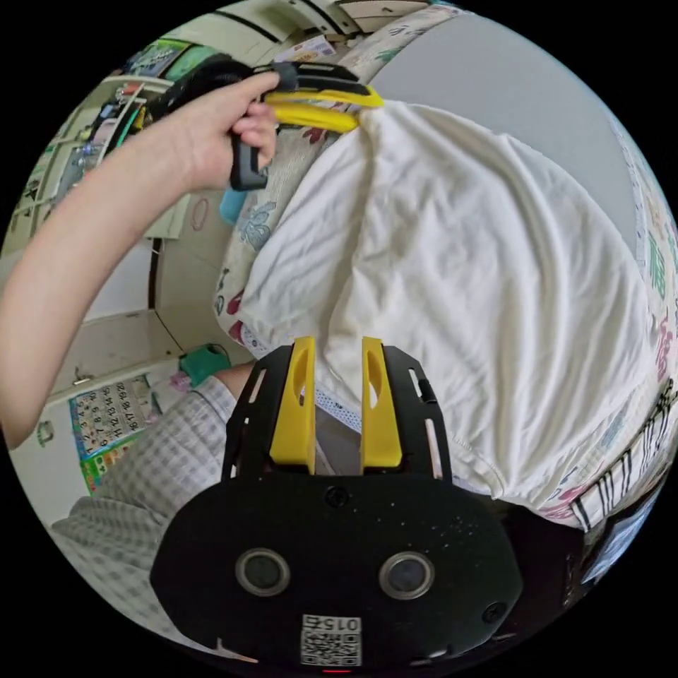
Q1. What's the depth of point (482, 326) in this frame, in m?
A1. 0.166

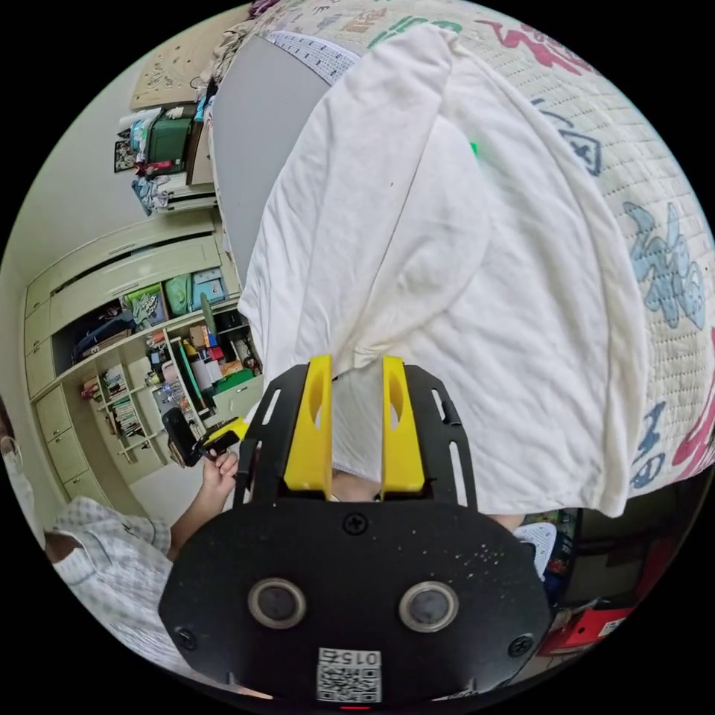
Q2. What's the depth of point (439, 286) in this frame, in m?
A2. 0.121

